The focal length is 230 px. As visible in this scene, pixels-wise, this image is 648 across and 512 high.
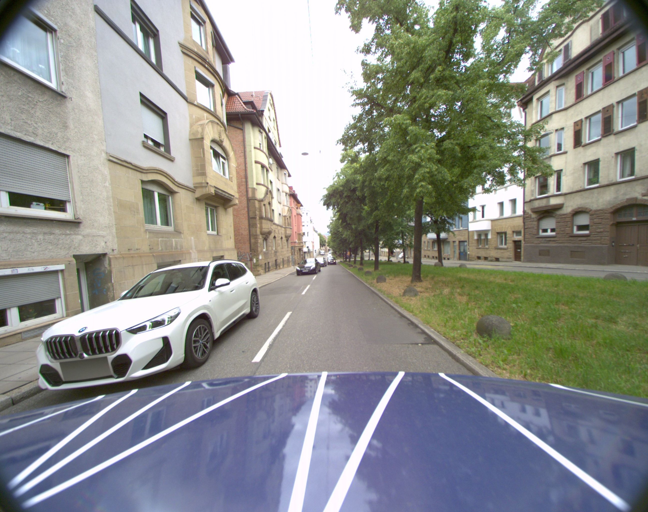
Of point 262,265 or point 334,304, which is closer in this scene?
point 334,304

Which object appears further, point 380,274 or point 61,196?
point 380,274

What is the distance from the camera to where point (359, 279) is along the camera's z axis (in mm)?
14609

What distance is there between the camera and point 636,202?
13.5 metres

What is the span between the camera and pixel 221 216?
46.3 feet

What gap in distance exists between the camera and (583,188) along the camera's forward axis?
1647 centimetres

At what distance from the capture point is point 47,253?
5.33 meters

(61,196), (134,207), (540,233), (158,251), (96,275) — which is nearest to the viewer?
(61,196)

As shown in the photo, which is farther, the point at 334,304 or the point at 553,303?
the point at 334,304

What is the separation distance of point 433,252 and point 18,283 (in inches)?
1735

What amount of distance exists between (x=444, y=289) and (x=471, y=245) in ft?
85.6

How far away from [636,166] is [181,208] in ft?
83.2

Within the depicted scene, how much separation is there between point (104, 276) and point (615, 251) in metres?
27.0

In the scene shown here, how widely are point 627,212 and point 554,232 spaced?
504 centimetres

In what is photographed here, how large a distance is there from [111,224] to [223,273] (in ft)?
15.7

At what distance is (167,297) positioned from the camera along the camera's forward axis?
16.6 ft

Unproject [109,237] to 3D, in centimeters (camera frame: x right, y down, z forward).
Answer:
(-650, -63, 684)

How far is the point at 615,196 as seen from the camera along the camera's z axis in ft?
47.7

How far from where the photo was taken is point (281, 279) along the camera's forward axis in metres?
18.7

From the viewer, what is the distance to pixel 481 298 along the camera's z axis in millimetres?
6525

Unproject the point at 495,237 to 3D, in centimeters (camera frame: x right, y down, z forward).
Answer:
(1890, -231, 2522)

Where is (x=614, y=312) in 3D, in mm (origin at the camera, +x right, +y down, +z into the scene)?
(5409, 999, 4253)

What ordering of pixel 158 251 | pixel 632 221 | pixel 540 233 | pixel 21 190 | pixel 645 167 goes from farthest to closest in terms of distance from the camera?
pixel 540 233
pixel 632 221
pixel 645 167
pixel 158 251
pixel 21 190
